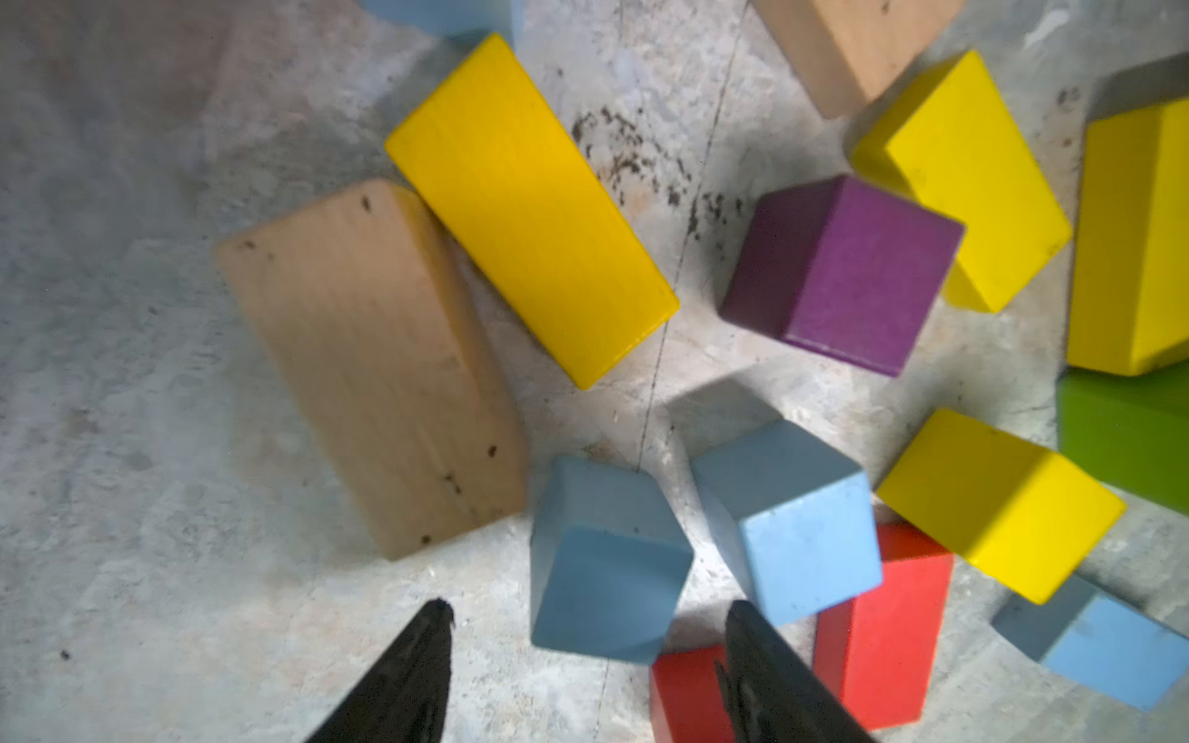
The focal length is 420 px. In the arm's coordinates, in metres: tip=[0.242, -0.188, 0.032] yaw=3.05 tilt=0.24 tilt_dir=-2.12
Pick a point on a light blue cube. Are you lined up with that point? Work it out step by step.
Light blue cube: at (1059, 638)
Where the gripper would land: (587, 614)
Gap right in the picture: about 0.154 m
Gap up in the picture: about -0.036 m
Picture right, in the arm's axes = (cos(yaw), sin(yaw)) = (cos(3.05), sin(3.05)) = (-0.996, 0.091)
Picture up, in the arm's axes = (-sin(yaw), cos(yaw)) = (-0.091, -0.996)
Move = gap right * picture right + gap up * picture up = 0.154 * (-0.996, 0.091) + (-0.036) * (-0.091, -0.996) = (-0.150, 0.050) m
Goal = tip + move = (0.242, -0.188) + (-0.150, 0.050) = (0.092, -0.138) m
Length of the move = sqrt((-0.150)^2 + 0.050^2) = 0.158 m
Lined up (within 0.02 m)? 0.158 >= 0.02, so no
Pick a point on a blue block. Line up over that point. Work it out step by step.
Blue block: at (609, 548)
Where the gripper would land: (587, 614)
Gap right in the picture: about 0.004 m
Gap up in the picture: about 0.019 m
Picture right, in the arm's axes = (cos(yaw), sin(yaw)) = (cos(3.05), sin(3.05)) = (-0.996, 0.091)
Picture up, in the arm's axes = (-sin(yaw), cos(yaw)) = (-0.091, -0.996)
Move = gap right * picture right + gap up * picture up = 0.004 * (-0.996, 0.091) + 0.019 * (-0.091, -0.996) = (-0.006, -0.019) m
Goal = tip + move = (0.242, -0.188) + (-0.006, -0.019) = (0.236, -0.207) m
Length of the move = sqrt((-0.006)^2 + (-0.019)^2) = 0.01992 m
Already lined up (within 0.02 m)? 0.01992 < 0.02, so yes
